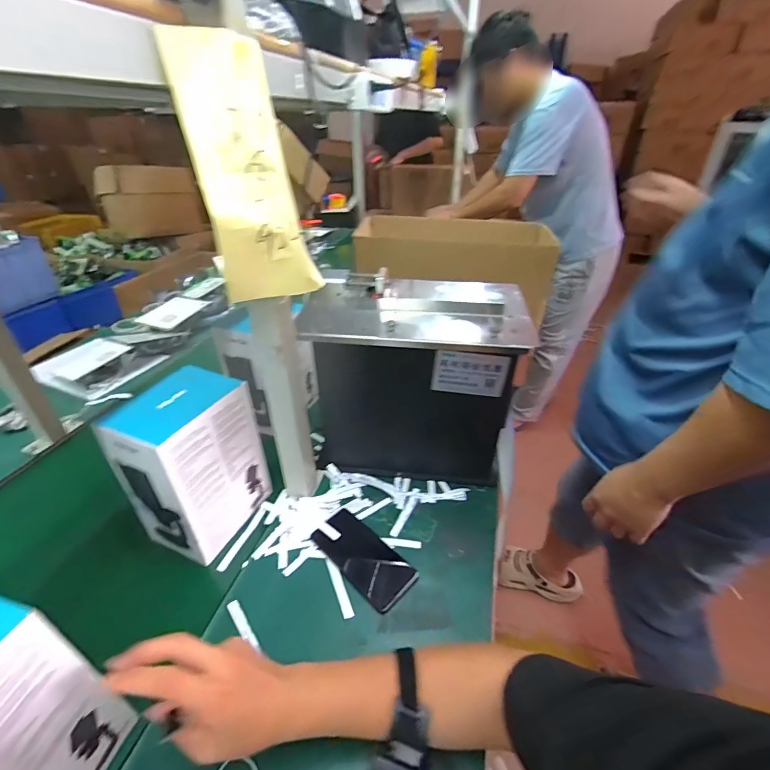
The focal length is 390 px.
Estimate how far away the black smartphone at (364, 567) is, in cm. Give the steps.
Edge pixels: (325, 521), (402, 598)
Real size across the view ≈ 15.7 cm
Apparent size = √((402 - 325)² + (598 - 521)²) = 109 px
Depth = focal length × real size / apparent size = 390 × 15.7 / 109 = 56.2 cm
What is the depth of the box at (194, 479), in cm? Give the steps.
Edge pixels: (125, 403), (212, 563)
Real size across the view ≈ 26.6 cm
Apparent size = √((212 - 125)² + (563 - 403)²) = 182 px
Depth = focal length × real size / apparent size = 390 × 26.6 / 182 = 57.0 cm
